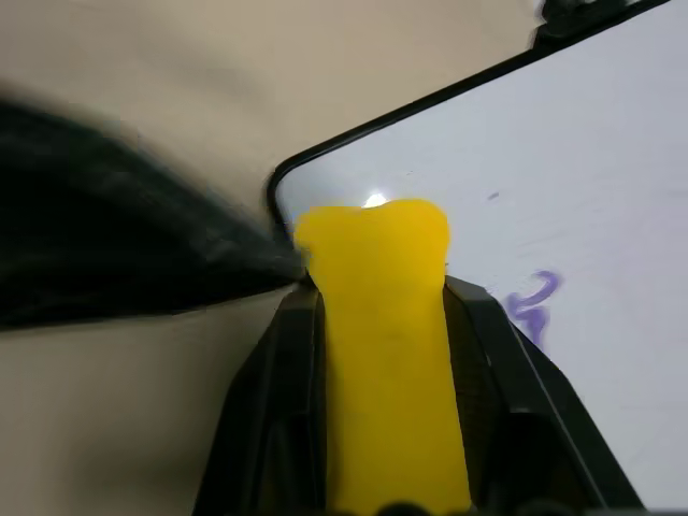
Q: Tell me whether the spot at [622, 405] is closer to the camera than the spot at [464, 463].
A: No
Q: 3 inches — is the spot at [362, 188] closer than that to the camera?
A: No
Q: Measure how far the spot at [389, 339] and the spot at [464, 463] are from each other. Answer in inches. Reply in plain English.
A: Straight line: 1 inch.
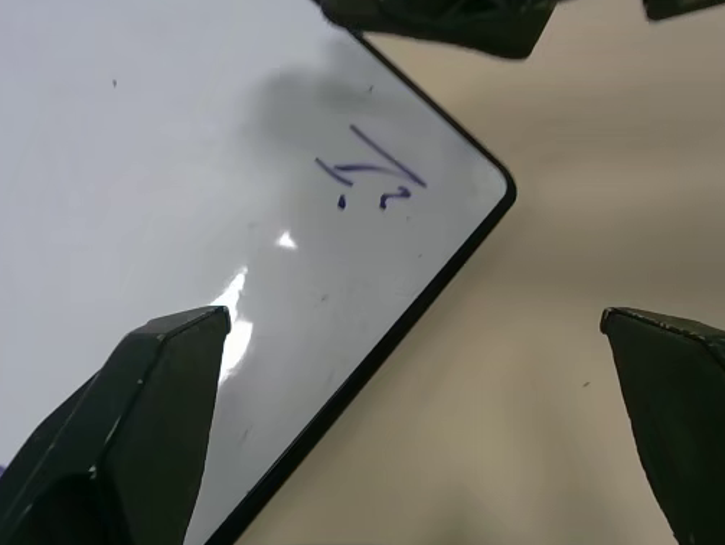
Q: Tell me whether the spot at [327, 369] is closer to the camera than the spot at [182, 368].
A: No
Q: 3 inches — is the spot at [323, 309] closer than that to the camera?
A: No
Q: Measure how far the spot at [156, 408] and the spot at [434, 253] are from each other. Answer in inches. Reply in plain English.
A: Straight line: 5 inches.
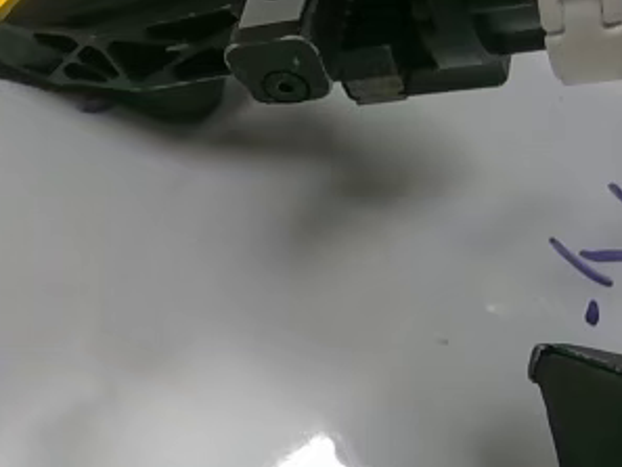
Q: 11 inches — is the spot at [604, 30] closer than that to the camera?
A: Yes
Q: Measure how far the spot at [604, 30] and the spot at [59, 331] are from each other. Answer in inches. Reply in plain English.
A: Straight line: 4 inches.
